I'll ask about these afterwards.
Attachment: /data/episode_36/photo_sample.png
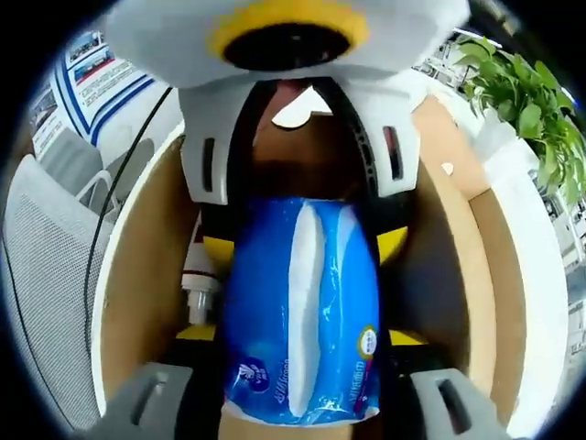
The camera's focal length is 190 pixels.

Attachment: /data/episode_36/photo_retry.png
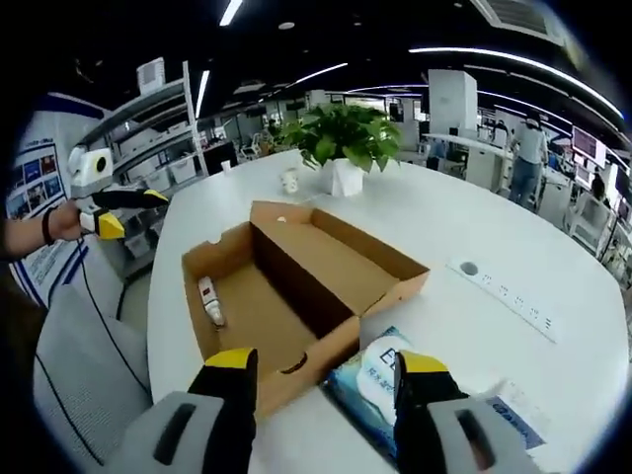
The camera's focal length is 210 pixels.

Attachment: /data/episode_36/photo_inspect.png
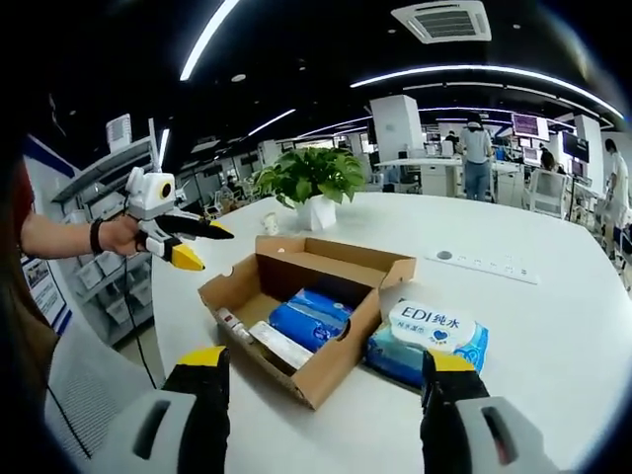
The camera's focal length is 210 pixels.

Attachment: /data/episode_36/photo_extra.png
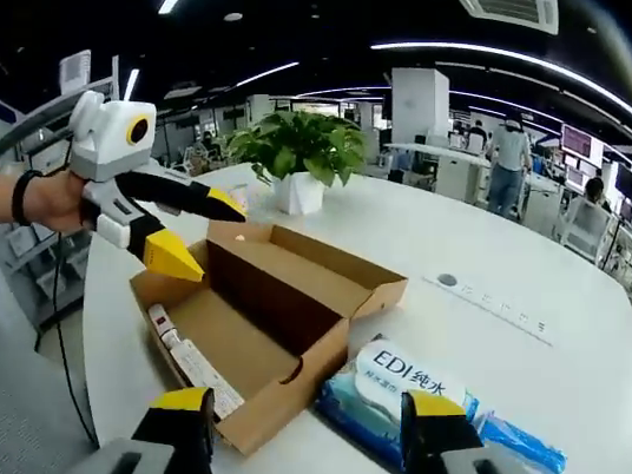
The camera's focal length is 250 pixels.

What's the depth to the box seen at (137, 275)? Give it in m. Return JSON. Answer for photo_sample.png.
{"estimate_m": 0.074}
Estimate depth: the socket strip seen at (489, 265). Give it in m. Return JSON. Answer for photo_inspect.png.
{"estimate_m": 0.361}
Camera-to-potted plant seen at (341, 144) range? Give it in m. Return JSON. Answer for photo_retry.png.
{"estimate_m": 0.515}
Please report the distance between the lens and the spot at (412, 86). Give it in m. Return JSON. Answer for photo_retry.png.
{"estimate_m": 3.836}
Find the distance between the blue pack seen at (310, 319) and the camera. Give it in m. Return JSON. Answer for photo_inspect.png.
{"estimate_m": 0.263}
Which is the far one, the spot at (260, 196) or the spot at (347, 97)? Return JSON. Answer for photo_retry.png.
{"estimate": "spot at (347, 97)"}
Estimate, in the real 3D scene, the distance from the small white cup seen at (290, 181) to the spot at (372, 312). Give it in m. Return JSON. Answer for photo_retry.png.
{"estimate_m": 0.606}
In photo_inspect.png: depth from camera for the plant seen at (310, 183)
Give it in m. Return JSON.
{"estimate_m": 0.591}
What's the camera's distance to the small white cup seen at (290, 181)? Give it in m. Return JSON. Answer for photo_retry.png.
{"estimate_m": 0.688}
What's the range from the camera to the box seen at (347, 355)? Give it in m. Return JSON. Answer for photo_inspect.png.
{"estimate_m": 0.221}
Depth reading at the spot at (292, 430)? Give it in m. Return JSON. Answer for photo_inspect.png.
{"estimate_m": 0.177}
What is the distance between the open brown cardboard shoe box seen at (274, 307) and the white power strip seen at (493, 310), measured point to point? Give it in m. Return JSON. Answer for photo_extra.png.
{"estimate_m": 0.358}
